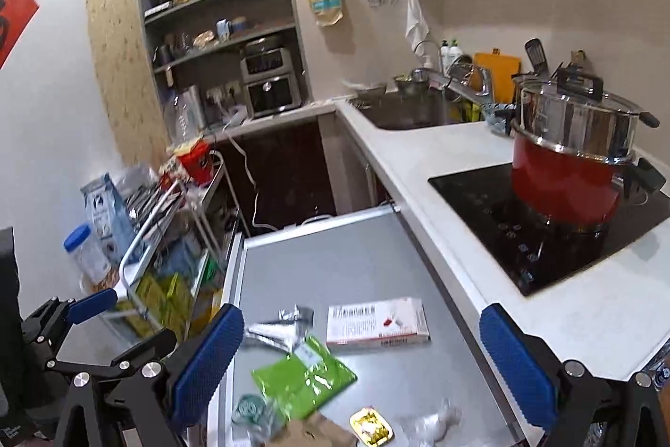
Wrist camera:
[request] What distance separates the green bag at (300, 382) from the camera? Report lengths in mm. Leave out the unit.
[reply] 335
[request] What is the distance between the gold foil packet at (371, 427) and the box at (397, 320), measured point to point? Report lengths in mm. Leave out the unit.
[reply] 160
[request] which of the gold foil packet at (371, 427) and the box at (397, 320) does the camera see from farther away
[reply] box
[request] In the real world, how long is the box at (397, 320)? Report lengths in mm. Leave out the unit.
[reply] 144
